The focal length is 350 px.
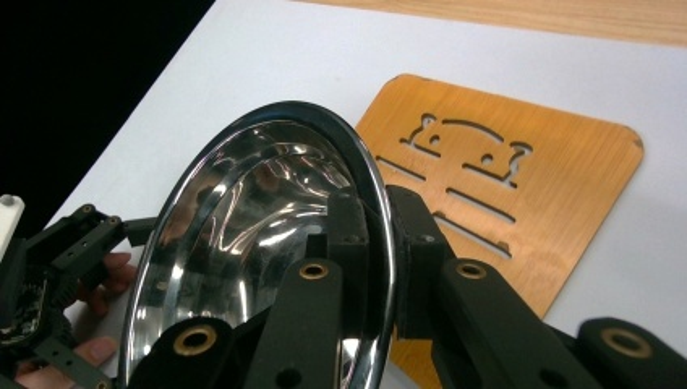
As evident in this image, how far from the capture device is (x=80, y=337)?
0.300 m

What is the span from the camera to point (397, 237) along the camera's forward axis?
0.280 feet

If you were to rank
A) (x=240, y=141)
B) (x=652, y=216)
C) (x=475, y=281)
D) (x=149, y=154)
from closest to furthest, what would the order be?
(x=475, y=281)
(x=652, y=216)
(x=240, y=141)
(x=149, y=154)

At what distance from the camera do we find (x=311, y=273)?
0.239ft

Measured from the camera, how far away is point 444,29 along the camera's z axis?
227 mm

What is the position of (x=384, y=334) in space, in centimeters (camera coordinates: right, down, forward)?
(0.9, 3.1, 7.7)

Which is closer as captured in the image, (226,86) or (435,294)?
(435,294)

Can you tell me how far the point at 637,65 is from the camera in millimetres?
159

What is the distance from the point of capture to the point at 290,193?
0.558 feet

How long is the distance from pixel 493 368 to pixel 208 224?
0.160 meters

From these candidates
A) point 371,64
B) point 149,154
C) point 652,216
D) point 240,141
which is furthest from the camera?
point 149,154

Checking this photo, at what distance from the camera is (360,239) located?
7.8 cm

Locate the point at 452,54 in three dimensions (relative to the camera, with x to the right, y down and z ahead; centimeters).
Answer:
(6.7, -8.6, 21.5)

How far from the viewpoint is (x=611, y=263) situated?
135 millimetres

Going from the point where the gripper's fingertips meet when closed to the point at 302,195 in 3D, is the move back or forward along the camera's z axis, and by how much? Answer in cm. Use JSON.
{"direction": "forward", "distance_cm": 5.5}

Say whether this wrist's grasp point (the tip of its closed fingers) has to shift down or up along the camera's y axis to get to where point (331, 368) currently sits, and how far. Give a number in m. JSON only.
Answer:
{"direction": "down", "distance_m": 0.017}

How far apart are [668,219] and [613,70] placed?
0.075 metres

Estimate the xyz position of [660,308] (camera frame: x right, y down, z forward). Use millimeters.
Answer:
(112, 40, 123)

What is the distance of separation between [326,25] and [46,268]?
0.266 metres

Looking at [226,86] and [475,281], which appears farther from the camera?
[226,86]

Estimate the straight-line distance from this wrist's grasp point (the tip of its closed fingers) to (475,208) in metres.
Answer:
0.077

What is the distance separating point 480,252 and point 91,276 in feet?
0.878

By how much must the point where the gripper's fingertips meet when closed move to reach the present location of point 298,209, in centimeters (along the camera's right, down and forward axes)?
(-3.0, 0.1, 5.6)

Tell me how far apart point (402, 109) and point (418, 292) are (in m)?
0.155

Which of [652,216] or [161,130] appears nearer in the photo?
[652,216]

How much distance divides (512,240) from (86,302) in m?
0.330

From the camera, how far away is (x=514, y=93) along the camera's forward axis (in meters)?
0.184
